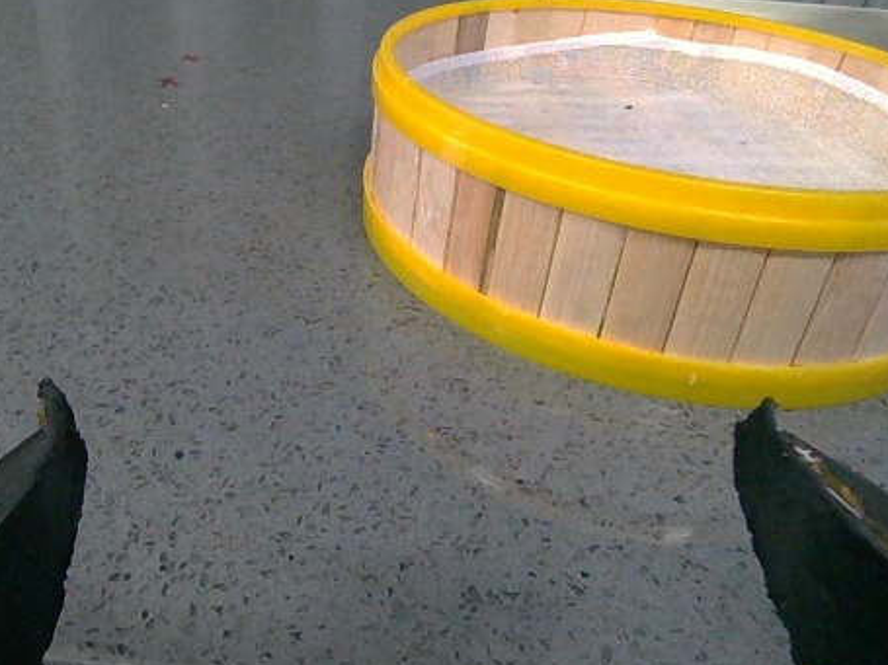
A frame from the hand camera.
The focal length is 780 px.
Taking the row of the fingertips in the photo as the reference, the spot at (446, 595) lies below it.
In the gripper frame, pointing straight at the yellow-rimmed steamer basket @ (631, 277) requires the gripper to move down.
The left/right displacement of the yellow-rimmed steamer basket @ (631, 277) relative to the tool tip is 7.3 cm right.
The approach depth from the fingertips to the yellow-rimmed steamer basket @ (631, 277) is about 10.7 cm.
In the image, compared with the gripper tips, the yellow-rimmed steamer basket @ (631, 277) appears higher.
